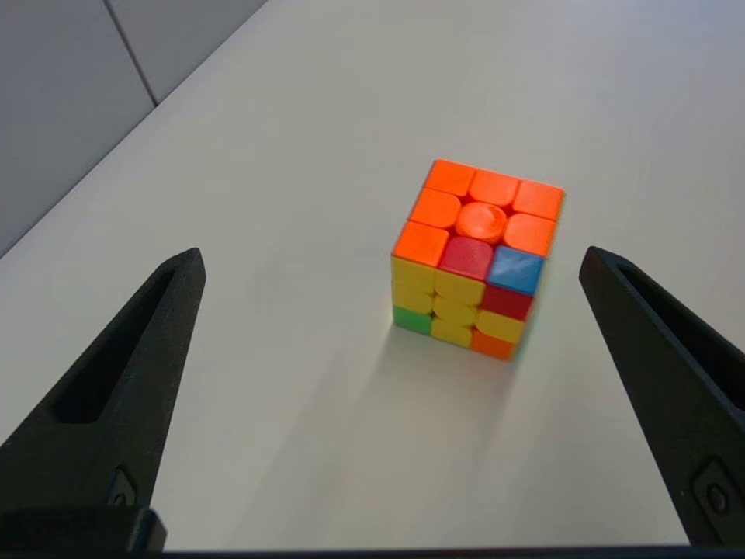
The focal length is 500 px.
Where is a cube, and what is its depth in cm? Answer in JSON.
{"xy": [477, 257], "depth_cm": 18.9}
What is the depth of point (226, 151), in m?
0.32
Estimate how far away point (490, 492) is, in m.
0.20
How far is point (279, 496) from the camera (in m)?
0.20
